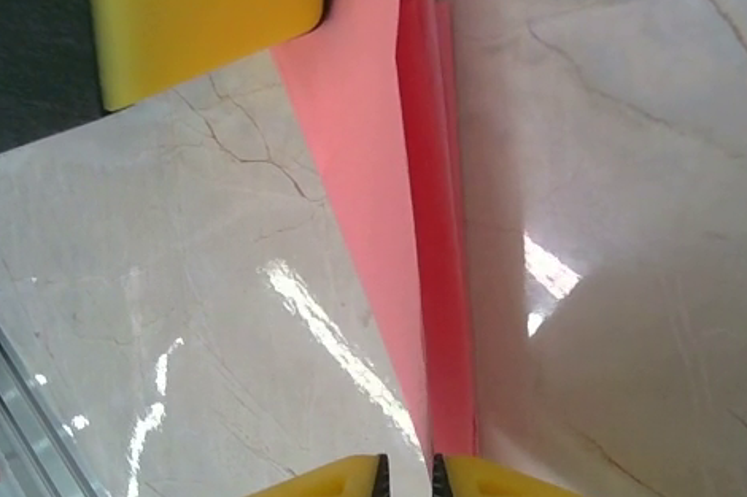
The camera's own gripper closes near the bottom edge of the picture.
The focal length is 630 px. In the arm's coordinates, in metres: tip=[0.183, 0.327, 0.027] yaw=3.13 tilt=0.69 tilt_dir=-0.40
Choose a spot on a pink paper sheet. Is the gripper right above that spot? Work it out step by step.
Pink paper sheet: at (382, 150)
Going straight down, the gripper lands at: (467, 442)
Offset right in the picture ≈ -0.017 m
Offset up in the picture ≈ 0.049 m
Picture right, in the arm's axes = (cos(yaw), sin(yaw)) = (cos(3.13), sin(3.13)) = (-1.000, 0.012)
Picture up, in the arm's axes = (-sin(yaw), cos(yaw)) = (-0.012, -1.000)
Move = offset right × picture right + offset up × picture up = -0.017 × (-1.000, 0.012) + 0.049 × (-0.012, -1.000) = (0.016, -0.049) m
New position = tip + move = (0.183, 0.327) + (0.016, -0.049) = (0.199, 0.278) m
Distance to move = √(0.016² + (-0.049)²) = 0.052 m
Lined up (within 0.02 m)? 0.052 ≥ 0.02, so no
